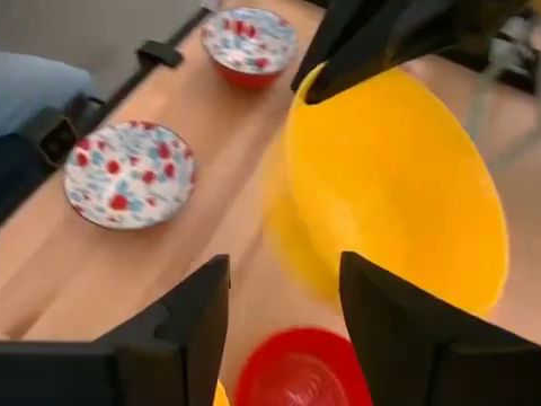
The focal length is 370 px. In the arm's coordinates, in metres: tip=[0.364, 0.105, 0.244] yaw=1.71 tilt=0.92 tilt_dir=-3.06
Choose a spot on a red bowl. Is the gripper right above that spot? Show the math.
Red bowl: pixel (248, 35)
Spot straight below the gripper: (236, 373)
Offset right in the picture ≈ 0.006 m
Offset up in the picture ≈ 0.405 m
Picture right, in the arm's axes = (cos(yaw), sin(yaw)) = (cos(1.71), sin(1.71)) = (-0.139, 0.990)
Picture up, in the arm's axes = (-sin(yaw), cos(yaw)) = (-0.990, -0.139)
Move = offset right · picture right + offset up · picture up = 0.006 · (-0.139, 0.990) + 0.405 · (-0.990, -0.139) = (-0.402, -0.050) m
Goal = tip + move = (0.364, 0.105) + (-0.402, -0.050) = (-0.038, 0.055) m
Distance to move = √((-0.402)² + (-0.050)²) = 0.405 m
Lined up (within 0.02 m)? 0.405 ≥ 0.02, so no
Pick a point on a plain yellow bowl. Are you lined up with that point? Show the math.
Plain yellow bowl: pixel (388, 195)
Spot straight below the gripper: (236, 373)
Offset right in the picture ≈ 0.078 m
Offset up in the picture ≈ 0.075 m
Picture right, in the arm's axes = (cos(yaw), sin(yaw)) = (cos(1.71), sin(1.71)) = (-0.139, 0.990)
Picture up, in the arm's axes = (-sin(yaw), cos(yaw)) = (-0.990, -0.139)
Move = offset right · picture right + offset up · picture up = 0.078 · (-0.139, 0.990) + 0.075 · (-0.990, -0.139) = (-0.085, 0.067) m
Goal = tip + move = (0.364, 0.105) + (-0.085, 0.067) = (0.279, 0.172) m
Distance to move = √((-0.085)² + 0.067²) = 0.108 m
Lined up (within 0.02 m)? 0.108 ≥ 0.02, so no
